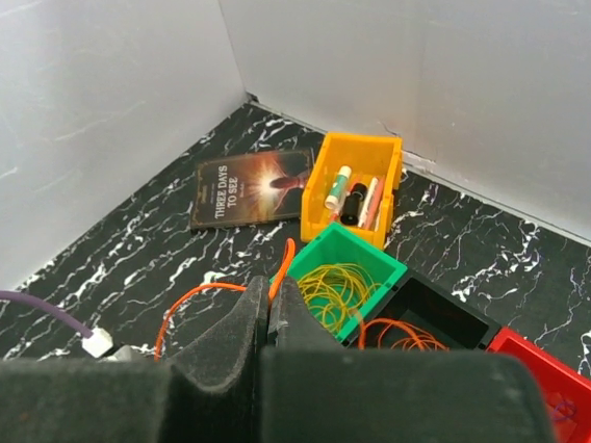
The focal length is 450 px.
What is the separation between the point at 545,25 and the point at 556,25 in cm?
1.1

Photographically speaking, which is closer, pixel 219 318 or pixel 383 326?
pixel 383 326

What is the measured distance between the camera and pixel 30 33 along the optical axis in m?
0.620

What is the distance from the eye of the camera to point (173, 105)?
2.788 ft

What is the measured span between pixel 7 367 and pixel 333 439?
0.080 feet

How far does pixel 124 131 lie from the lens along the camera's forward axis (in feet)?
2.607

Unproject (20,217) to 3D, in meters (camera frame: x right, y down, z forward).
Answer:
(-0.442, -0.006, 0.721)

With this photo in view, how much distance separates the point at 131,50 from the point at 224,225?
32.4cm

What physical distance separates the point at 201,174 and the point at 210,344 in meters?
0.740

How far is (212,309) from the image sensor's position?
25.26 inches

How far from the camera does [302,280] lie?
0.590 m

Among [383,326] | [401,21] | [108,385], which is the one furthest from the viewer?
[401,21]

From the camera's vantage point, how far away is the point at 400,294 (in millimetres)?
535

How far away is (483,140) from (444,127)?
61 millimetres

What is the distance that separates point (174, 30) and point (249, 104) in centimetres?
20.9

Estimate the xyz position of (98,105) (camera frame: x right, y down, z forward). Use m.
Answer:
(-0.322, -0.189, 0.740)

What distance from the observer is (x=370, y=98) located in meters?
0.747

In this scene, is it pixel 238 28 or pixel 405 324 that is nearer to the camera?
pixel 405 324

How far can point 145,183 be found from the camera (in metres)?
0.831

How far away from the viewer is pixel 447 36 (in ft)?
1.924

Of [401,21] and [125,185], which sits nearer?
[401,21]

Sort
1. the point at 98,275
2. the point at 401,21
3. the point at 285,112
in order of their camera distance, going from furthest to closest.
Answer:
the point at 285,112
the point at 98,275
the point at 401,21

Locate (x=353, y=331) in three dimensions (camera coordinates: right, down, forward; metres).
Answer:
(0.064, 0.122, 0.499)
